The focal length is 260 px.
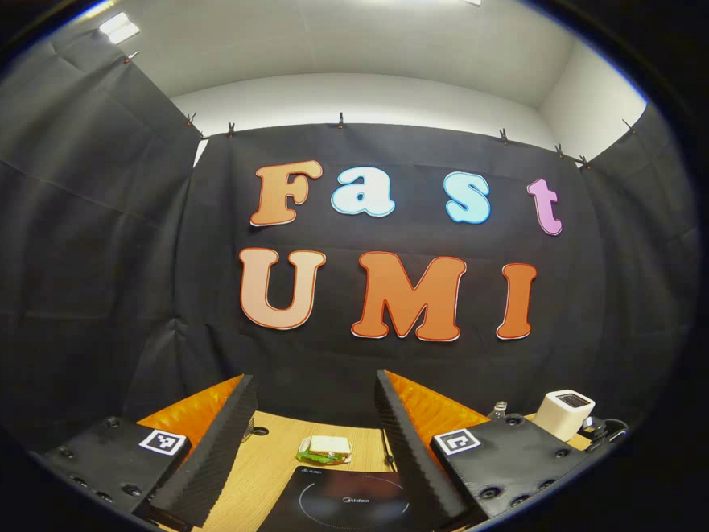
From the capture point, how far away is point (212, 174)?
3.111ft

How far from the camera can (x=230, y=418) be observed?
0.089 meters

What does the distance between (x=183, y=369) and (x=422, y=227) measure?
3.522 feet

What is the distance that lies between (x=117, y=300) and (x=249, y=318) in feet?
1.557

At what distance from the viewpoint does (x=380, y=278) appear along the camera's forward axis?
81.6 cm

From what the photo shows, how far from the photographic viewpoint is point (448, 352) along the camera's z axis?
0.759 metres

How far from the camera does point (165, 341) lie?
2.380 ft

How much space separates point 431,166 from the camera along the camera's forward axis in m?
0.893

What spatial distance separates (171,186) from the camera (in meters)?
0.831

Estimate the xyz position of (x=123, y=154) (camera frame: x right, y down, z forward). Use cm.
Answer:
(-78.1, -44.7, 54.0)

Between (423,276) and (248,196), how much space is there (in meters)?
0.743

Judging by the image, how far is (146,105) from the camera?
591 mm

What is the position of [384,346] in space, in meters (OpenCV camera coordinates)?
(0.102, 0.289, 0.783)

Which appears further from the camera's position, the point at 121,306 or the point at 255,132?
the point at 255,132

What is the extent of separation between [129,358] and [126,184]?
0.682 metres

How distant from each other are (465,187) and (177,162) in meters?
1.216

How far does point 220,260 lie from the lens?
0.888 meters

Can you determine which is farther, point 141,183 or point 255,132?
point 255,132

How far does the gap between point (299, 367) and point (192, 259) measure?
0.626 meters

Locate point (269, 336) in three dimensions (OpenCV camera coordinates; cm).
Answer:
(-28.3, 28.1, 82.1)
